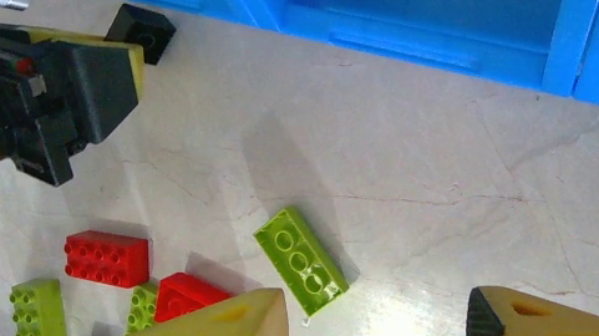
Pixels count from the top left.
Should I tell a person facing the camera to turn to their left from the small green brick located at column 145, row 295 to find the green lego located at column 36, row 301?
No.
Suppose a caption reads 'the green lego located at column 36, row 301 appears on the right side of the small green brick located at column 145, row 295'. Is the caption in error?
Yes.
